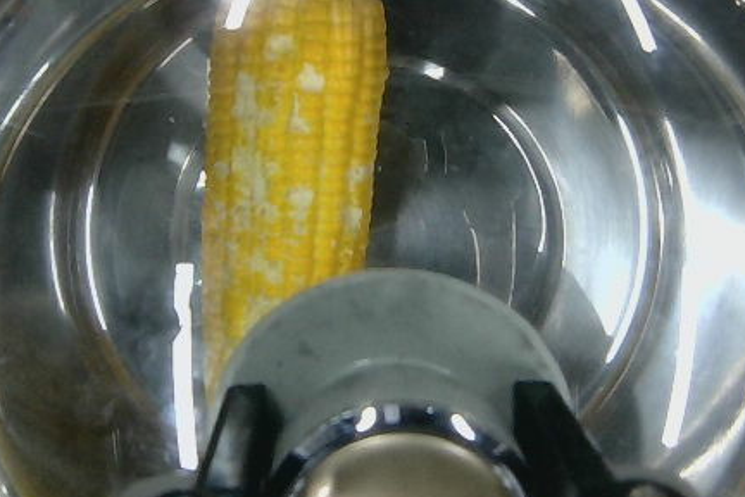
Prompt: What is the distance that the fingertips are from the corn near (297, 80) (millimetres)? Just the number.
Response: 90

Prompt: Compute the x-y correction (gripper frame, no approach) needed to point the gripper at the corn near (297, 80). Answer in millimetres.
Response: left by 20 and up by 66

